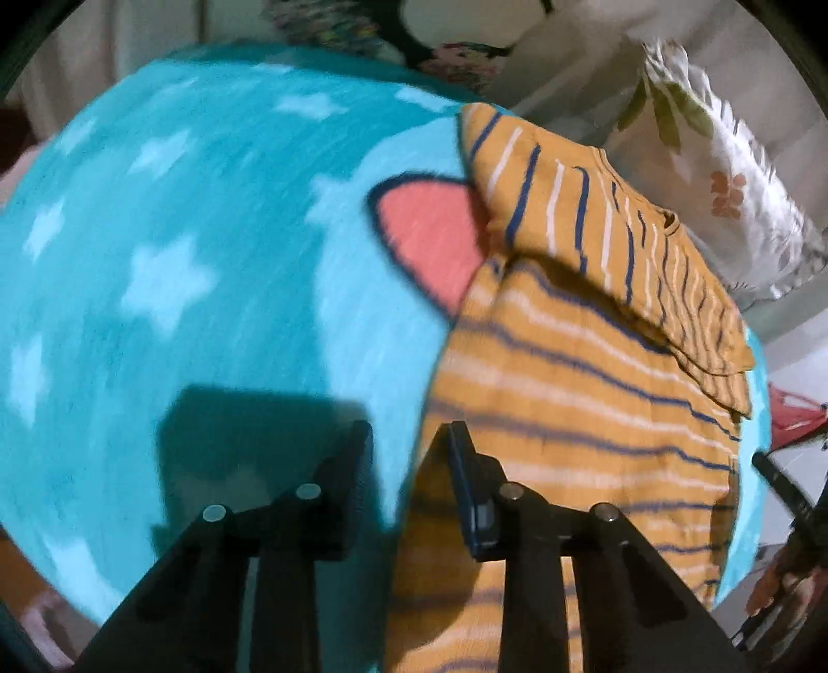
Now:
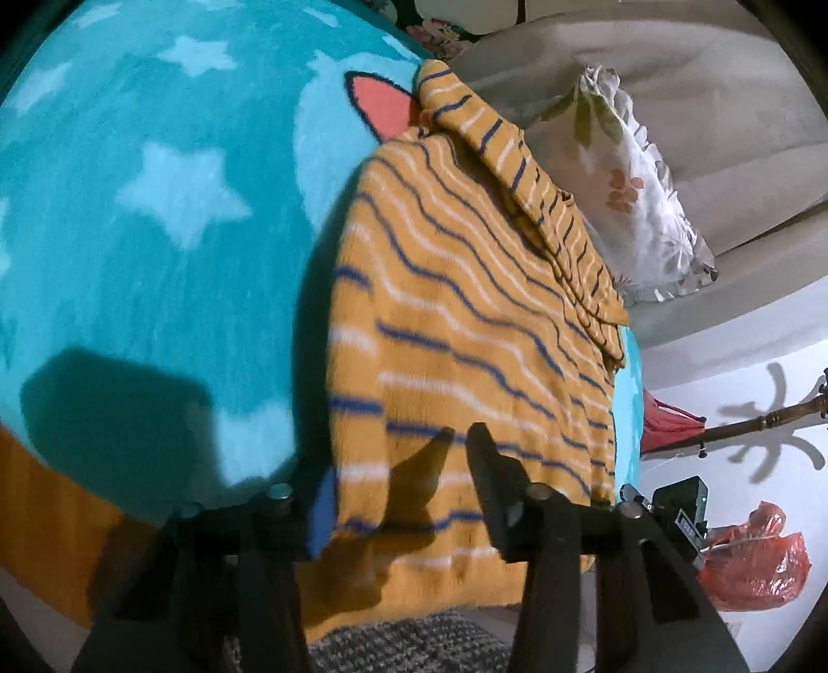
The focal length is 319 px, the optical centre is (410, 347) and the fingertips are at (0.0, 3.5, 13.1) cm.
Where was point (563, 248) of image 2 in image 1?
[685, 318]
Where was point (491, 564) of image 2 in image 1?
out of view
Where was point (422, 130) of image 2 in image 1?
[497, 264]
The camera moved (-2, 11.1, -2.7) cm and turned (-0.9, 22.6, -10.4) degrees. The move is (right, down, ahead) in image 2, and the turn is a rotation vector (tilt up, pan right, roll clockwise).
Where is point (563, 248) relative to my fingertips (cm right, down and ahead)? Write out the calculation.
Match in image 1: (685, 318)
Lens distortion: too large to triangulate
Estimated depth ≈ 29.2 cm
Right of the camera ≈ 15.8 cm
Down from the camera ≈ -10.3 cm
Offset = (right, down, depth) − fingertips = (15.8, -10.3, 29.2) − (0.0, 3.5, 13.1) = (15.8, -13.8, 16.1) cm
Would the fingertips close on that exact spot? no
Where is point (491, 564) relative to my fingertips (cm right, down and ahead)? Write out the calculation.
Match in image 1: out of view, so can't triangulate
Estimated depth ≈ 12.4 cm
Right of the camera ≈ 3.9 cm
Down from the camera ≈ 10.5 cm
Offset = (right, down, depth) − fingertips = (3.9, 10.5, 12.4) − (0.0, 3.5, 13.1) = (3.9, 7.0, -0.7) cm
Would the fingertips close on that exact spot? no
